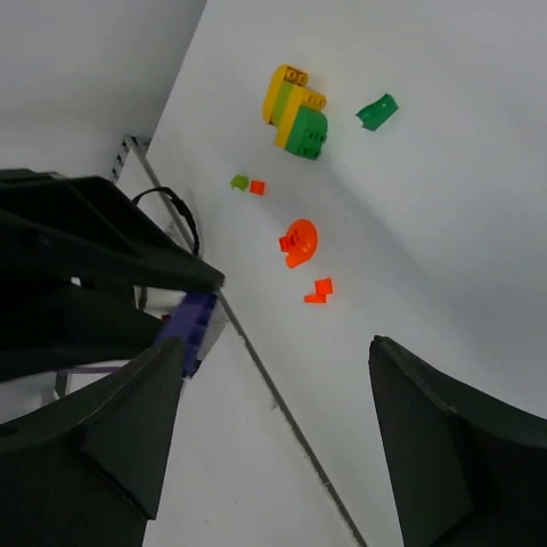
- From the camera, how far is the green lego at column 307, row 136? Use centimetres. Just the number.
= 44.8
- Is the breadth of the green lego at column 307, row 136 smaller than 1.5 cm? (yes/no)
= no
